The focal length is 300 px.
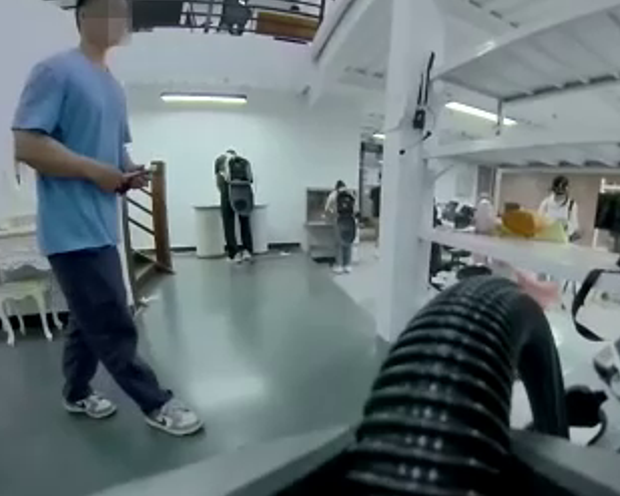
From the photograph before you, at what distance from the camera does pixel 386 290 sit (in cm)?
177.5

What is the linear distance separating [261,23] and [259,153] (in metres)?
1.909

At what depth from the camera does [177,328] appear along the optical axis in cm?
220.7

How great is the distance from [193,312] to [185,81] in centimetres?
351.6

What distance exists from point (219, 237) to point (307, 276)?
71.76 inches

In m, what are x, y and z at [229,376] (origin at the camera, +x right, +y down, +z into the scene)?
(-0.445, 0.655, 1.564)

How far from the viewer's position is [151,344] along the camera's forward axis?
1.962 meters

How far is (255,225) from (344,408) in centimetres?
392.3

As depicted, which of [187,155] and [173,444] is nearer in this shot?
[173,444]

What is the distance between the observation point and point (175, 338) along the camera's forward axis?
2.041 metres

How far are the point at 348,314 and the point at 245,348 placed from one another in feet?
2.766

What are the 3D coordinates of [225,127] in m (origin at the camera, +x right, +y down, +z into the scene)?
(-1.359, -1.846, 4.785)

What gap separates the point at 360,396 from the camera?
1301mm

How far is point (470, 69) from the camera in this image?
1.221 m

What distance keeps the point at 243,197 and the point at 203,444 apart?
3619mm

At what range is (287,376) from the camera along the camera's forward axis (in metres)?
1.535

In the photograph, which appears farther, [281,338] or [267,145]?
[267,145]

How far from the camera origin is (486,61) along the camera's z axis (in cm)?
109.9

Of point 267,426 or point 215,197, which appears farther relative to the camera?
point 215,197

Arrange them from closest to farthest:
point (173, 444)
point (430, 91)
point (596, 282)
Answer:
point (596, 282)
point (173, 444)
point (430, 91)

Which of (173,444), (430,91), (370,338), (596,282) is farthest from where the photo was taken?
(370,338)

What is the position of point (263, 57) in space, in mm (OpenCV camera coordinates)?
(-730, -2500, 3869)

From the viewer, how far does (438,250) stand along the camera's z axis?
10.686ft
